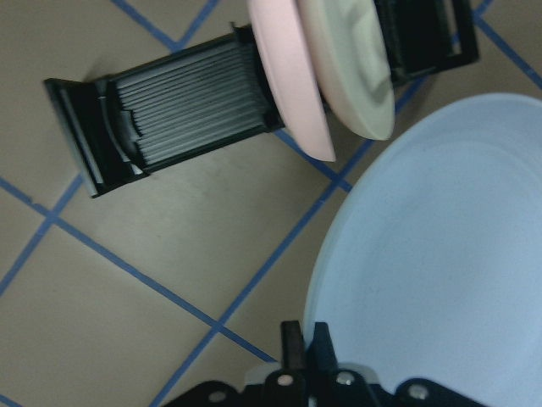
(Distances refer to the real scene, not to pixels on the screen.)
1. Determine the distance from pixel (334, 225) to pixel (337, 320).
49mm
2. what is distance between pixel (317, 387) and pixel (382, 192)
97mm
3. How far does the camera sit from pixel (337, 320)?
193mm
